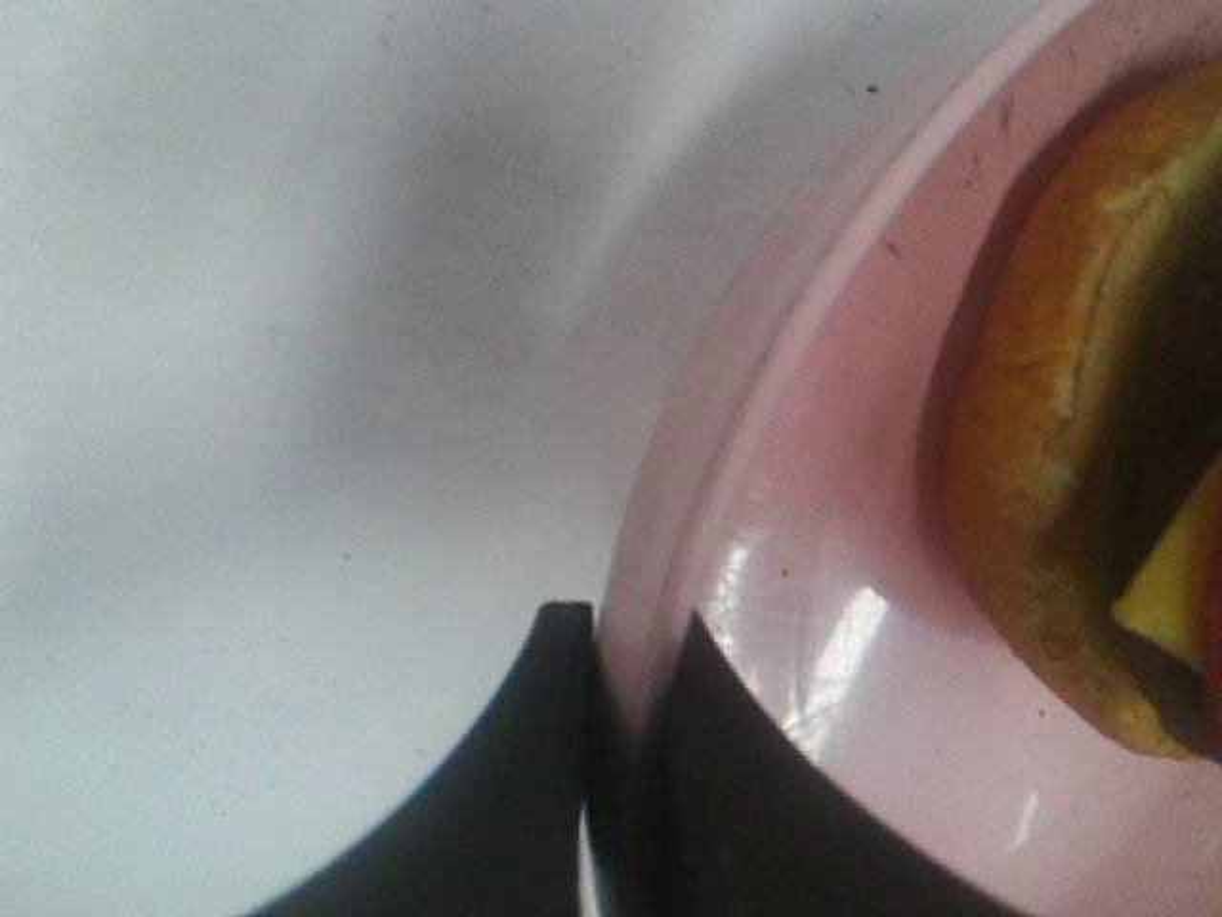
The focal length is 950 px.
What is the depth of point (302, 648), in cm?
17.8
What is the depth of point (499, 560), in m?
0.19
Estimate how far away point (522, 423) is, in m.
0.18
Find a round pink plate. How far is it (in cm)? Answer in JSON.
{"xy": [841, 480], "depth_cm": 12.1}
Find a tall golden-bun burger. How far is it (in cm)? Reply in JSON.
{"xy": [1041, 440], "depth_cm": 11.5}
